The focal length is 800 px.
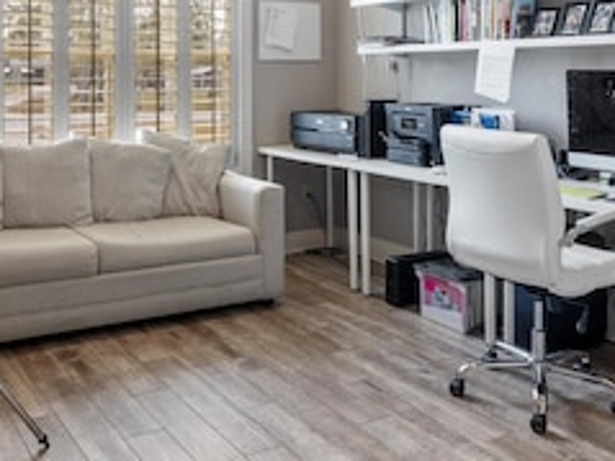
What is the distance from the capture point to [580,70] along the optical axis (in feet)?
11.8

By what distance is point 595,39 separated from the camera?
3.40 metres

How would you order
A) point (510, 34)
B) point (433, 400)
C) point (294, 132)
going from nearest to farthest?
point (433, 400)
point (510, 34)
point (294, 132)

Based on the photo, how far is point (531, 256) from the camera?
9.37 ft

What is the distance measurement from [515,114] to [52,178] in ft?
7.86

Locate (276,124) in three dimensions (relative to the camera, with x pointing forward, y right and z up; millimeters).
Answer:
(5205, -209, 701)

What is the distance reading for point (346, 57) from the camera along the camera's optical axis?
5.35 meters

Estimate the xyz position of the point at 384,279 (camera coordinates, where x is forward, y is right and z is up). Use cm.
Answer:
(476, 43, -26)

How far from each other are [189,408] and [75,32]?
7.80ft

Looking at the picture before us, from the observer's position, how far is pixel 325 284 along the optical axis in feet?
15.3

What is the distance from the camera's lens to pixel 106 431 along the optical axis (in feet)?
9.27

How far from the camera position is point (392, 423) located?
9.68ft

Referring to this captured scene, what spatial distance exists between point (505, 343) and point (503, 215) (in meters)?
0.84

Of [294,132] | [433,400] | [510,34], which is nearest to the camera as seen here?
[433,400]

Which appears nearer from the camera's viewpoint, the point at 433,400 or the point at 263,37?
the point at 433,400

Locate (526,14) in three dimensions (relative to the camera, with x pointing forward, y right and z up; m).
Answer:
(3.81, 1.04, 1.04)

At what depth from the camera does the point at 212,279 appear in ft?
13.1

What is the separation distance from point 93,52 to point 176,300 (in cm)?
156

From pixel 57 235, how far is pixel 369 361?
1.56 meters

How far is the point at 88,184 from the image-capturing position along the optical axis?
13.7 feet

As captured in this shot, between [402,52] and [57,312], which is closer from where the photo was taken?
[57,312]

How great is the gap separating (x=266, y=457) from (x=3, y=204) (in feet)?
6.71

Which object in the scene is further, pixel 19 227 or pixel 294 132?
pixel 294 132
